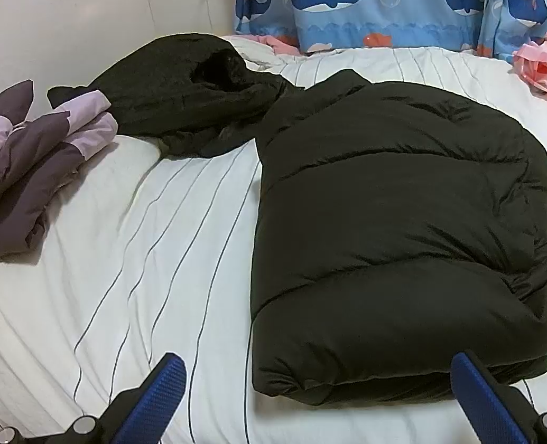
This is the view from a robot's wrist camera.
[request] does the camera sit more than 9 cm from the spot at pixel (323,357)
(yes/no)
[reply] yes
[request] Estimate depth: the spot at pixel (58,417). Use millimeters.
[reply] The camera is 240 mm from the spot at pixel (58,417).
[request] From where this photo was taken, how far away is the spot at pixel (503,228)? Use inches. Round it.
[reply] Somewhere near 7 in.
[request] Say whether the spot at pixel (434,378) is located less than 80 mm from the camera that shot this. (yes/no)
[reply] no
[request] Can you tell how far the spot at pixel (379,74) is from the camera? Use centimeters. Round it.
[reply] Maybe 78 cm.
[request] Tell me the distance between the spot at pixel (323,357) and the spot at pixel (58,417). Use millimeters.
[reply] Looks like 299 mm.
